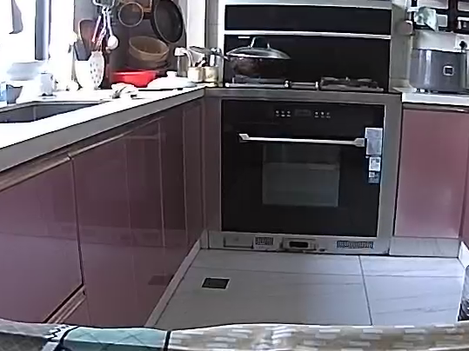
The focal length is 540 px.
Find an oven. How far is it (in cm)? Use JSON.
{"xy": [309, 161], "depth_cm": 247.5}
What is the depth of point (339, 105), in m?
2.401
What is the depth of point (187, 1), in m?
2.786
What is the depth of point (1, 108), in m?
1.477
